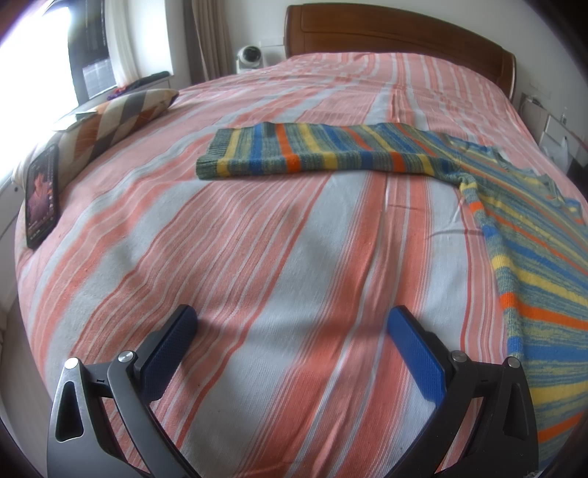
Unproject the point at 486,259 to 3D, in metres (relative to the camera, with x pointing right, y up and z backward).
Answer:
(0.127, -0.008, -0.108)

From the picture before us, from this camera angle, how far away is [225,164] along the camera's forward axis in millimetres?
172

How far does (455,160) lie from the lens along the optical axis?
0.594 feet

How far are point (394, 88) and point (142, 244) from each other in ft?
2.556

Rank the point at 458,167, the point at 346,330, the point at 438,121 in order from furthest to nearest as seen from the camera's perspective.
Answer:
1. the point at 438,121
2. the point at 458,167
3. the point at 346,330

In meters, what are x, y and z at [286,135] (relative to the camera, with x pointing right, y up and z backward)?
(-0.005, 0.116, -0.216)

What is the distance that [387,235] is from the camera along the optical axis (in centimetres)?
12.5

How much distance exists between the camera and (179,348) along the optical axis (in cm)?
7.8

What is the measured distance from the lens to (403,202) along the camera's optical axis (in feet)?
0.476

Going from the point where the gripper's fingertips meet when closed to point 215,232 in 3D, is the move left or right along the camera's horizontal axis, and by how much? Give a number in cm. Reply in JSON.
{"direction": "left", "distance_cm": 4.5}

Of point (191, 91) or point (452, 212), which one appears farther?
point (191, 91)

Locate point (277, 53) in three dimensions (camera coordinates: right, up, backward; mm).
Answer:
(-120, 1661, -1425)

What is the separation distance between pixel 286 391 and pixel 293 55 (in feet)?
6.526

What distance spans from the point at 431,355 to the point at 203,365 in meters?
0.088

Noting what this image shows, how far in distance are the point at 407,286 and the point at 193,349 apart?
0.343ft

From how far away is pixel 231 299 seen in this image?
0.102m

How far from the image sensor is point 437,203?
0.145 metres

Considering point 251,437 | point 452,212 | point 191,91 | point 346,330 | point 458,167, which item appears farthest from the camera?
point 191,91

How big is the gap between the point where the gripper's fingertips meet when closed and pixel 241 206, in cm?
7.2

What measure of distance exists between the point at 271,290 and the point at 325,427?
0.065 meters

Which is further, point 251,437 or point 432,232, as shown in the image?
point 432,232

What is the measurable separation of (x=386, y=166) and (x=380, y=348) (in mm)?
147

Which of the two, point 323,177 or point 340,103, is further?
point 340,103

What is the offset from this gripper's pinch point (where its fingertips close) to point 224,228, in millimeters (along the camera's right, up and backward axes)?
(-40, 46, -3)

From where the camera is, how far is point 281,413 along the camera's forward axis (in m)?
0.069

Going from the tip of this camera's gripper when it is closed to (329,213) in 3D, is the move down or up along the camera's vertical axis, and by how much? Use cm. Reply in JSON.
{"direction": "up", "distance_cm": 5.5}

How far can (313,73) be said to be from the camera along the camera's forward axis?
66.3cm
